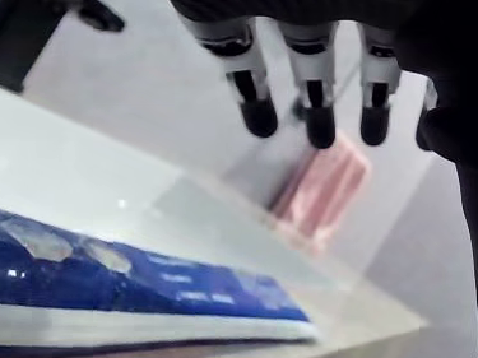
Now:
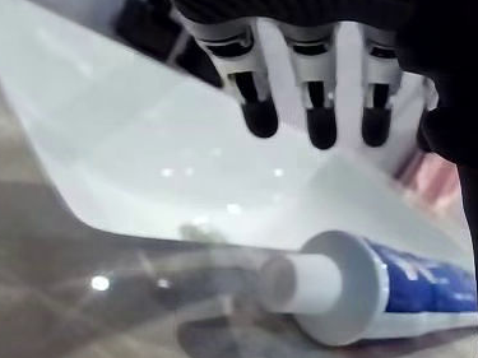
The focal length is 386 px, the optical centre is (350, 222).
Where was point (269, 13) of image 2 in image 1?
on the gripper
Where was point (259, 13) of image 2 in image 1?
on the gripper
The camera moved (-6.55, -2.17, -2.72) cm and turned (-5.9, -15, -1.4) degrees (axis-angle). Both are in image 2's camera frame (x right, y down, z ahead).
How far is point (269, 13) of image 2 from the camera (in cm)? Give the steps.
Match in image 1: it moves with the camera, so can't triangulate
Depth by eye ≈ 7.3 cm
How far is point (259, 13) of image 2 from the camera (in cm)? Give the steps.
Match in image 1: it moves with the camera, so can't triangulate
Depth by eye ≈ 7.3 cm
